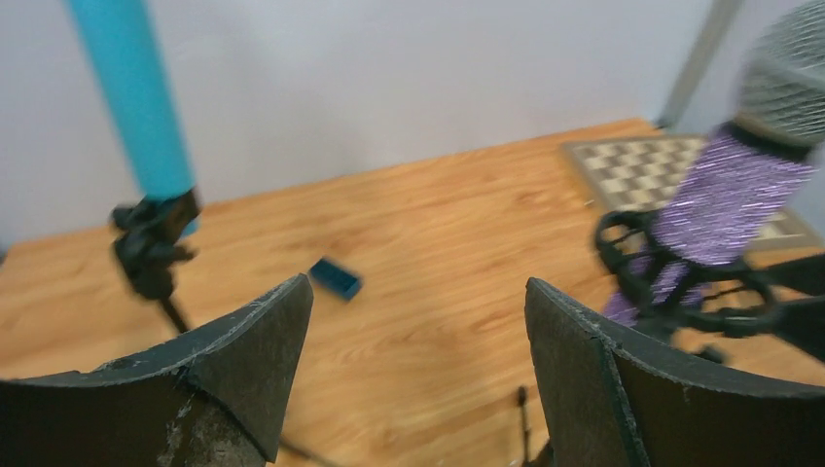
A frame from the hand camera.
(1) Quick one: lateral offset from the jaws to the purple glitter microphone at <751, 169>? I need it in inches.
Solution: right: 5.7 inches
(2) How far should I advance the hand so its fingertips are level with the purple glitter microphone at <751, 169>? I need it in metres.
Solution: 0.056 metres
